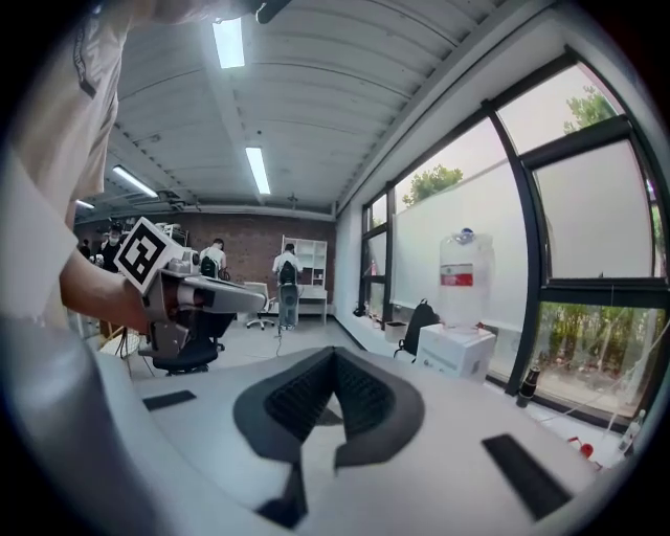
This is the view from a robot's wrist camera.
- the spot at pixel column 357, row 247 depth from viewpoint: 307 cm
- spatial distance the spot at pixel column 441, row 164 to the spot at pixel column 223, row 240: 438 cm
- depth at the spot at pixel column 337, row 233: 389 cm
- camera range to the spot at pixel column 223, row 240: 332 cm
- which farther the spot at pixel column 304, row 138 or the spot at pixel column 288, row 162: The spot at pixel column 288, row 162
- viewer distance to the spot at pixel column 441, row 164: 134 cm
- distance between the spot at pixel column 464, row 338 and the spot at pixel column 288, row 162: 292 cm
